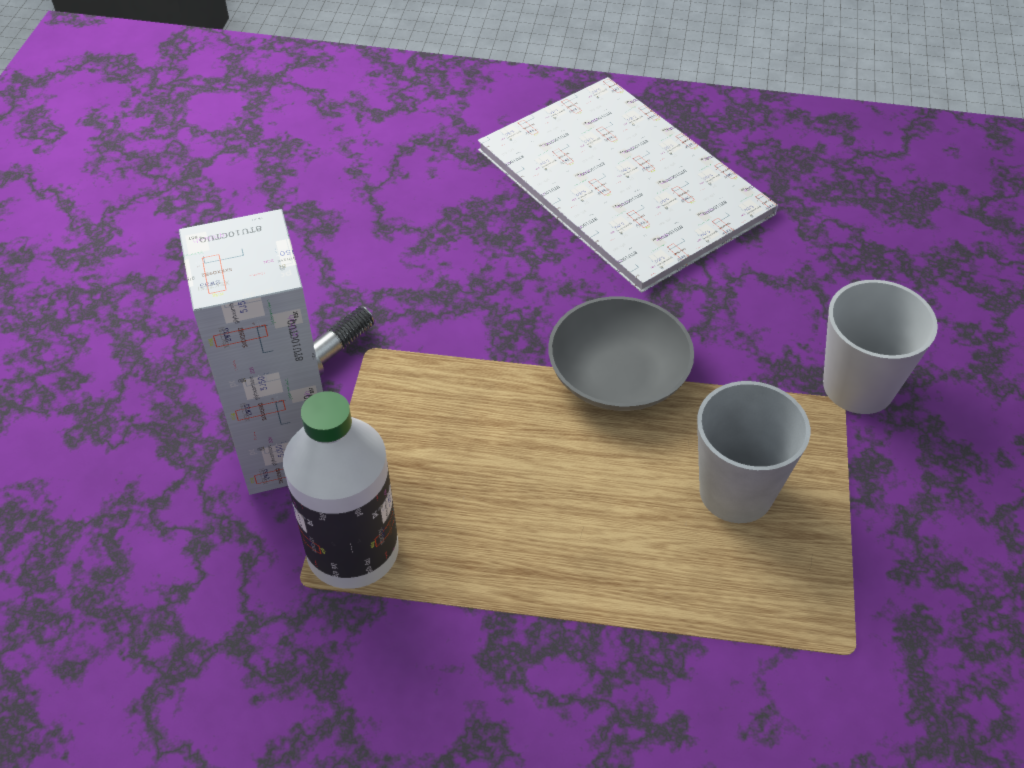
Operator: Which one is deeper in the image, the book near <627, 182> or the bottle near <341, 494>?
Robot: The book.
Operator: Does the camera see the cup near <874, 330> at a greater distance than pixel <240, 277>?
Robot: Yes.
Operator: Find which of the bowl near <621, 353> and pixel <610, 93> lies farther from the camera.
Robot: Pixel <610, 93>.
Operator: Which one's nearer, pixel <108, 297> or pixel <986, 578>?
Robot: Pixel <986, 578>.
